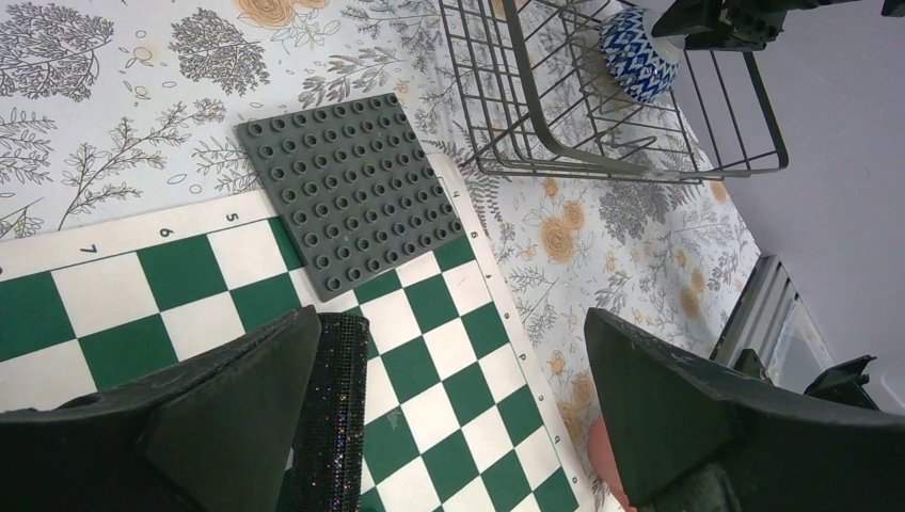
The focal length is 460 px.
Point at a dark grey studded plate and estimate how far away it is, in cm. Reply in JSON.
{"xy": [337, 157], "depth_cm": 32.3}
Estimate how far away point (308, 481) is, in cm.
24.2
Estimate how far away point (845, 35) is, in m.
0.538
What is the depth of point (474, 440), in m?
0.339
